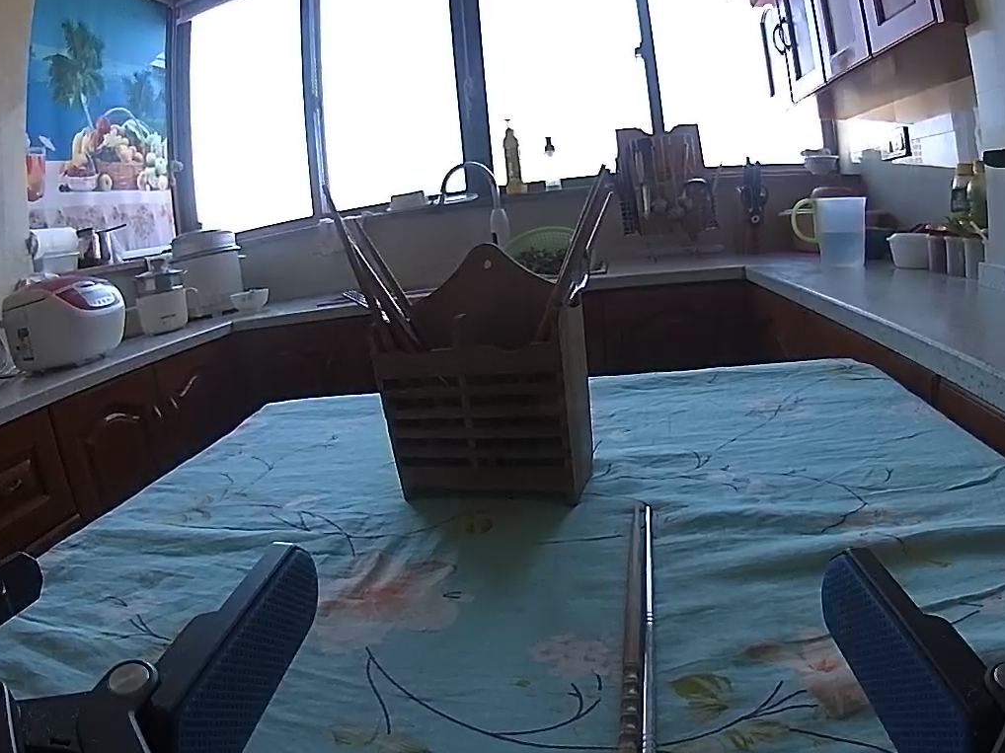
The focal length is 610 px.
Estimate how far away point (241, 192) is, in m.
2.219
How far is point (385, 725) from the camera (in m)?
0.224
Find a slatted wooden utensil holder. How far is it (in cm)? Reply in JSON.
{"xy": [490, 410], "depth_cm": 42.9}
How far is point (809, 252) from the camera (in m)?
1.682
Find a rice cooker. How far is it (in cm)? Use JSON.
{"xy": [56, 321], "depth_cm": 102.8}
